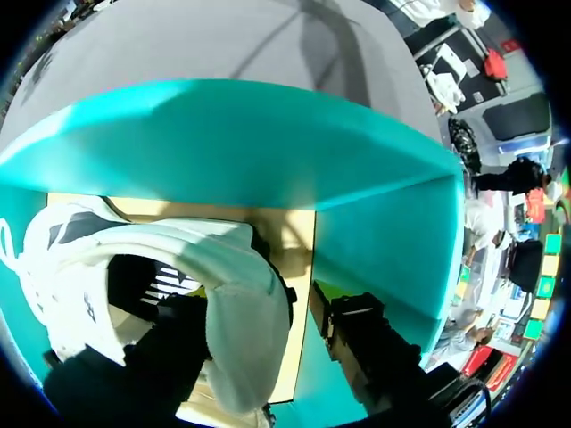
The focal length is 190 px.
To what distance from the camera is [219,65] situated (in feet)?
0.54

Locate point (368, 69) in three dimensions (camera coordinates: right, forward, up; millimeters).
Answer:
(142, 206, 224)

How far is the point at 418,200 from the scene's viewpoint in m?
0.06

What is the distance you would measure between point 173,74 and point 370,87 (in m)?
0.26

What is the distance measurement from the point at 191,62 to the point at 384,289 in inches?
11.08

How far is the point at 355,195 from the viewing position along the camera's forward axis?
0.329 ft

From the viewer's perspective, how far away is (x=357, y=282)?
10.3cm

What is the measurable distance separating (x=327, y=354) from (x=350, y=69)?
33.9 cm

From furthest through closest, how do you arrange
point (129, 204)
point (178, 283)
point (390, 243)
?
point (129, 204), point (178, 283), point (390, 243)

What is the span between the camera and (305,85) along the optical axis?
0.18 meters

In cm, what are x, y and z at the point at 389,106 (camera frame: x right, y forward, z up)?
(16.4, 21.0, 15.5)

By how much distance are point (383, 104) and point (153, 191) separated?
291 millimetres

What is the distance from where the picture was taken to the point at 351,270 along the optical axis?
11.1 cm

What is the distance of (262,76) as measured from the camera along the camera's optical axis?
174 mm

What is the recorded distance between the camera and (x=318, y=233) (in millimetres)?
166

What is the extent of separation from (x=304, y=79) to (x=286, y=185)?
0.18 m

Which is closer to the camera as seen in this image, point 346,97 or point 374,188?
point 374,188

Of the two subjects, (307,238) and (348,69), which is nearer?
(307,238)

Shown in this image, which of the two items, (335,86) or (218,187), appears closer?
(218,187)

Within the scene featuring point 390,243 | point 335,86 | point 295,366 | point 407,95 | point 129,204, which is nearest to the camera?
point 390,243

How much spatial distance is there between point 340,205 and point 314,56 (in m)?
0.21

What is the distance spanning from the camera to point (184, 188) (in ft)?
0.32

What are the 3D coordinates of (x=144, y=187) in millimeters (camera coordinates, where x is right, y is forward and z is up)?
(-84, 98, 16)
